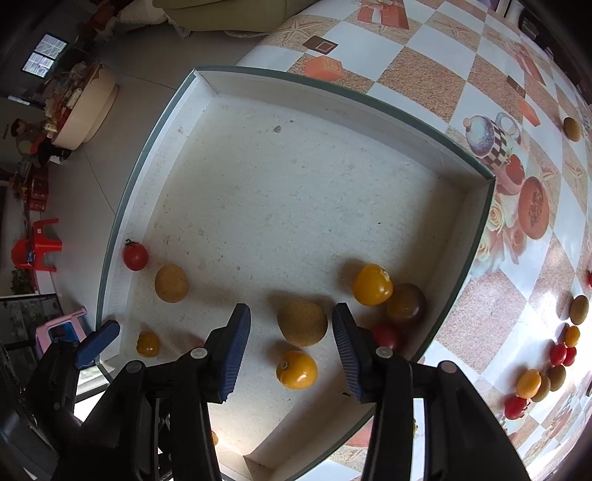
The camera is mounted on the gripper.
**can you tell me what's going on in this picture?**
a black two-fingered gripper is reaching over a white tray holding small round fruits in red, yellow and brown, with more of them scattered on a checkered tablecloth to the right.

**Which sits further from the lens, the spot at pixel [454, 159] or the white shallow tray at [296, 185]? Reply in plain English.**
The white shallow tray at [296, 185] is farther.

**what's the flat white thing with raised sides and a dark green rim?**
it's a shallow tray.

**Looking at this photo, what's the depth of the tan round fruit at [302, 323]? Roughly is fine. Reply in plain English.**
It's roughly 11 cm from the lens.

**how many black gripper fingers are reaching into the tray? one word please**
two

